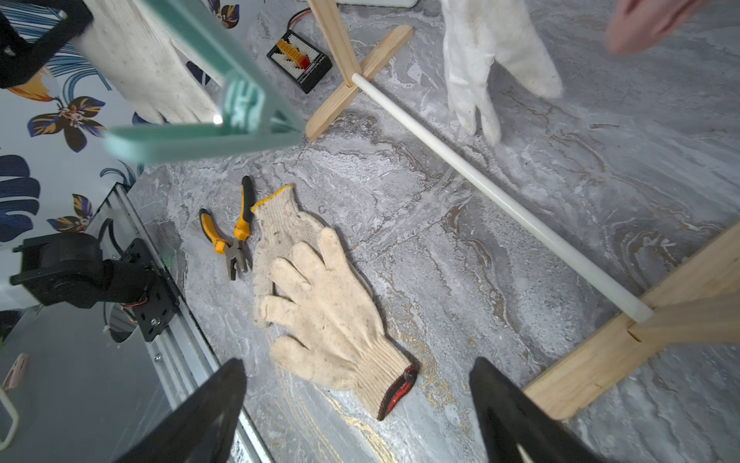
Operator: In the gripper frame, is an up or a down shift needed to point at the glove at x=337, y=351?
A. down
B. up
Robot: A.
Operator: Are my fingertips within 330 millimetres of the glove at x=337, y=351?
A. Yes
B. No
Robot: A.
